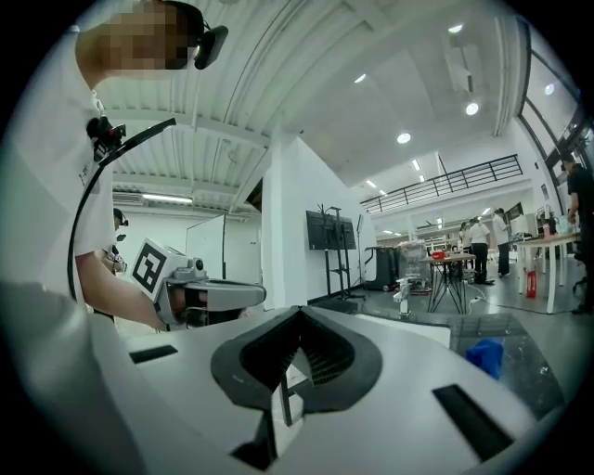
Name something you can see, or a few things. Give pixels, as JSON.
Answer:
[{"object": "monitor stand", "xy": [329, 236]}, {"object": "small chrome faucet", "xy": [403, 298]}]

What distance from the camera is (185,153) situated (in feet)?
5.479

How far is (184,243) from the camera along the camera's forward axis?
324.2 cm

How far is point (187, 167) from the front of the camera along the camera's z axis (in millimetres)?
2002

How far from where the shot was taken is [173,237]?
3.064 meters

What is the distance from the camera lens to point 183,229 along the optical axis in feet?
10.693

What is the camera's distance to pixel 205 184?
2391mm
